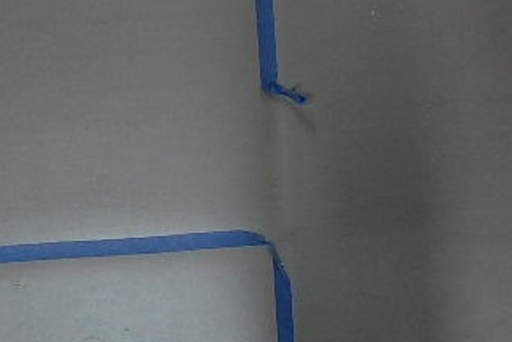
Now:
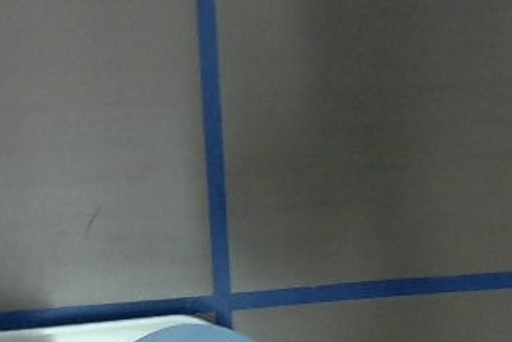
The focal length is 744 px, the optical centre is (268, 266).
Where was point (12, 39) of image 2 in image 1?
out of view
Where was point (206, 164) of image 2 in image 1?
out of view
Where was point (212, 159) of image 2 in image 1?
out of view
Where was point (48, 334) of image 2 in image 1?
out of view
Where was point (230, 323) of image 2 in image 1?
out of view
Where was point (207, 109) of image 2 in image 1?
out of view
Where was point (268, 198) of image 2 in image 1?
out of view
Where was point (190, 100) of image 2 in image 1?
out of view
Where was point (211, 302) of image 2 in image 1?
out of view
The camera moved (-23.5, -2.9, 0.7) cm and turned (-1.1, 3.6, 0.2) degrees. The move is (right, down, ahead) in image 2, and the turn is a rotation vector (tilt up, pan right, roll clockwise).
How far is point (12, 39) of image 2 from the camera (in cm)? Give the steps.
In image 1: out of view, so can't triangulate
Depth ≈ 39.5 cm
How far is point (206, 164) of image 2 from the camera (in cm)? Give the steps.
In image 1: out of view, so can't triangulate
Depth ≈ 41.2 cm
